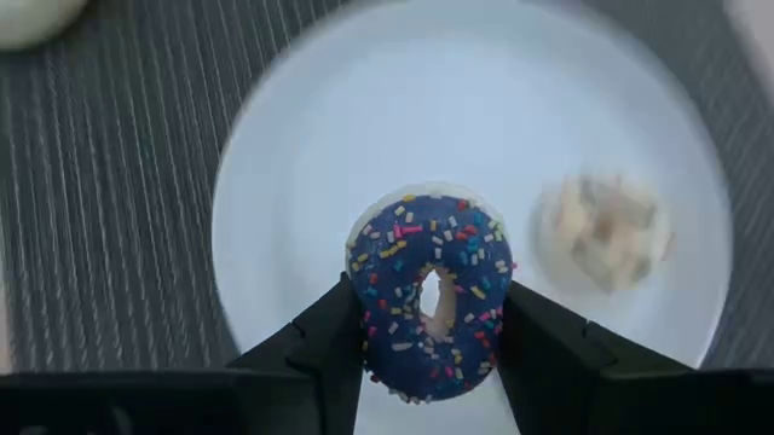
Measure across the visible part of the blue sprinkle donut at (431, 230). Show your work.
Real size ≈ 3.4 cm
Edge pixels: (363, 305), (511, 276)
Size in pixels = sqrt((511 - 363)^2 + (305 - 276)^2) = 151 px
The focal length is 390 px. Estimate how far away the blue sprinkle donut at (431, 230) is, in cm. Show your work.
Distance = focal length * real size / size in pixels = 390 * 3.4 / 151 = 8.8 cm
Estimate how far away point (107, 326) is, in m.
0.17
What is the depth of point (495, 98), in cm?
17.7
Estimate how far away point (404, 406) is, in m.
0.15
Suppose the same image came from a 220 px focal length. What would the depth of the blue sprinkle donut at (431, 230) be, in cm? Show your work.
Distance = focal length * real size / size in pixels = 220 * 3.4 / 151 = 5.0 cm
